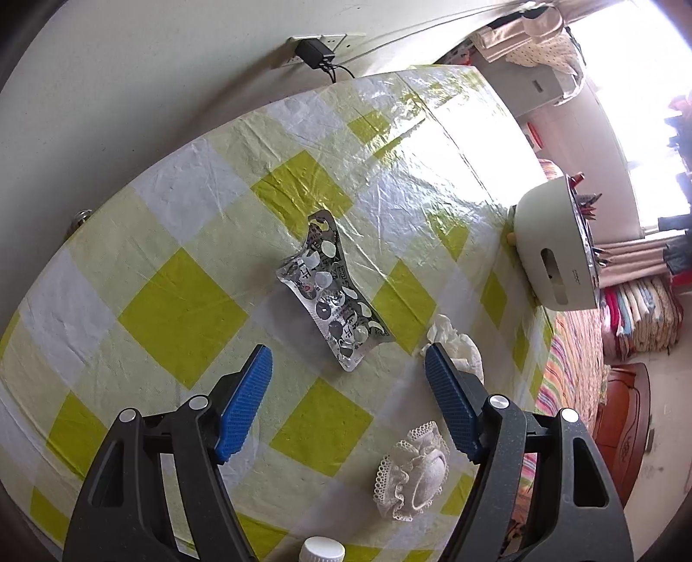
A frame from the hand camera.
If I'm looking through this camera, how far away is the empty blister pack at (333,294)? Give it in cm.
16.8 centimetres
What's the camera depth reading for the crumpled tissue at (454,342)? Give it in cm.
20.2 centimetres
Is the spot at (230,183) nearer to the point the photo was taken from than the spot at (285,66)?
Yes
What's the length of the vector from the spot at (354,221) to the crumpled tissue at (454,342)? Give it in cm.
12.5 centimetres
How far is the spot at (354,221) from me, looking through this camera? Give it in cm.
19.3 centimetres
Tell me how far it is between the spot at (230,183) and the empty blister pack at (333,294). Give it in cm.
9.7 centimetres
Give me the range from the camera to the spot at (218,342). Give it in cm.
13.2 centimetres
